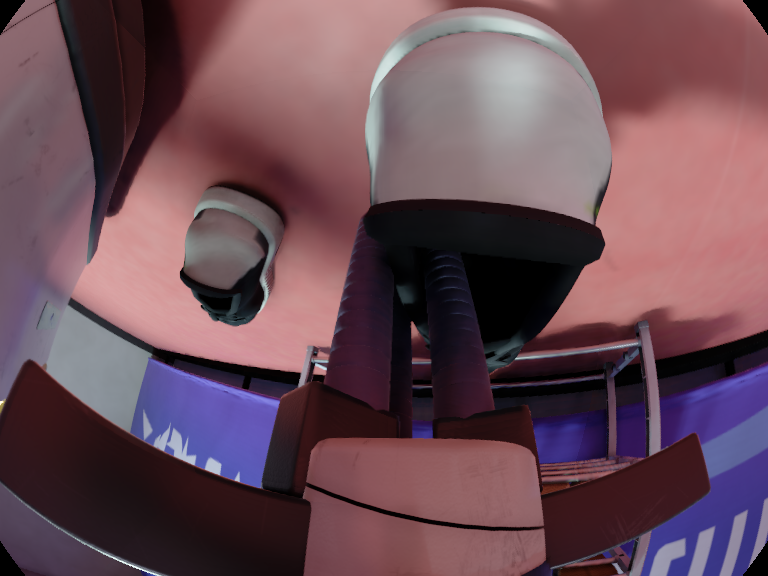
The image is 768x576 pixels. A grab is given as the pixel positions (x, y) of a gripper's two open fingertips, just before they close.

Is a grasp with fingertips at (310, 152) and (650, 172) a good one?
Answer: Yes

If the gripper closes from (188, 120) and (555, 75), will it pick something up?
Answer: No

